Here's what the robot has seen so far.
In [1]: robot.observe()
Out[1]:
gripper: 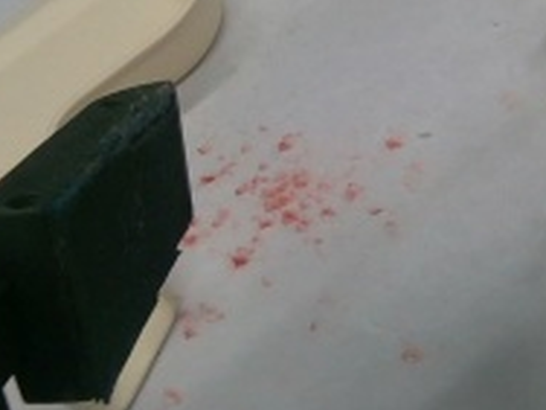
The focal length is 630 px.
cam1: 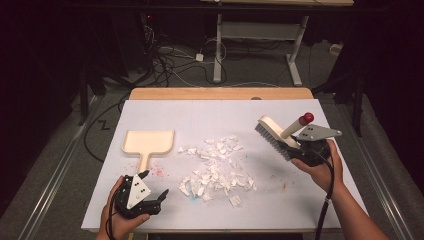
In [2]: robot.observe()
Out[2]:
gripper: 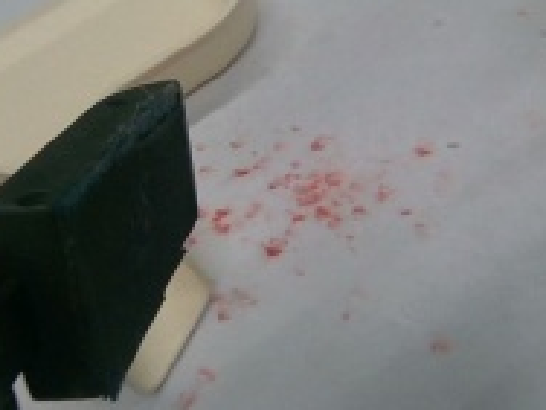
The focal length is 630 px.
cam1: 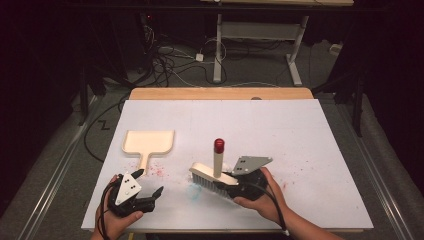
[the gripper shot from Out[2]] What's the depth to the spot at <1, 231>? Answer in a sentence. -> The camera sees the spot at <1, 231> at a depth of 76 mm.
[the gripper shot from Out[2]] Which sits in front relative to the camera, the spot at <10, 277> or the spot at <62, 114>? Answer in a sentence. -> Of the spot at <10, 277> and the spot at <62, 114>, the lower depth value goes to the spot at <10, 277>.
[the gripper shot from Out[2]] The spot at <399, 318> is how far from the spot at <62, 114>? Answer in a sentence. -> The estimated distance from the spot at <399, 318> to the spot at <62, 114> is 143 mm.
